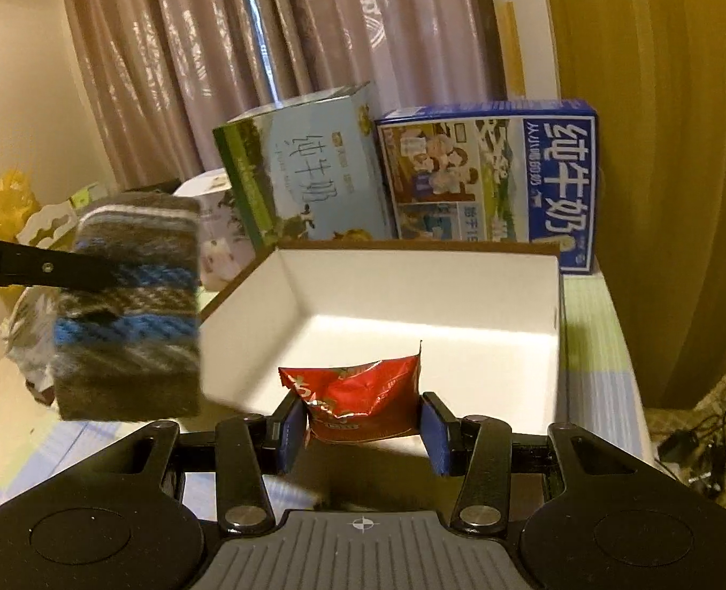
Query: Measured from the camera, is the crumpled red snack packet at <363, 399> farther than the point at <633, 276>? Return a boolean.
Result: false
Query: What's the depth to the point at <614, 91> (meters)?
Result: It's about 0.426 m away.
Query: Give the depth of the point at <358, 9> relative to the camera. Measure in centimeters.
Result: Depth: 109.3 cm.
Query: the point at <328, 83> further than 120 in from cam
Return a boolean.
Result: false
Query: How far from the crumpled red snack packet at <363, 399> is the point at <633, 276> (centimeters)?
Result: Best guess: 65.3 cm.
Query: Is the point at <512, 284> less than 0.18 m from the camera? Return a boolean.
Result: false
